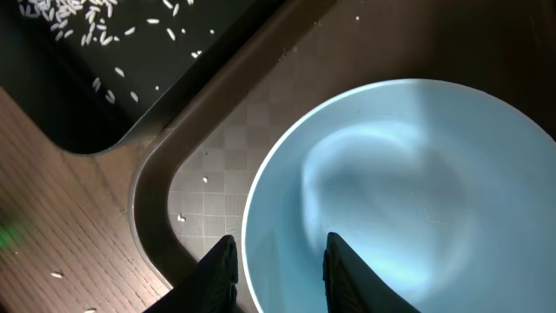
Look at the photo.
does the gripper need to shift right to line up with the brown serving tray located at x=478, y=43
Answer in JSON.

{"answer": true}

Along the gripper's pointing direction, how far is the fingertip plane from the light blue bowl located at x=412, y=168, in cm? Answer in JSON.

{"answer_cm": 5.2}

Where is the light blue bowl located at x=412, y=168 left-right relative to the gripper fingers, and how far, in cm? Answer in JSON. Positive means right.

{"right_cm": 6.7}

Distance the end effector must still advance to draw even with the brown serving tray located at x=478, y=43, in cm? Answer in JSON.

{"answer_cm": 7.6}

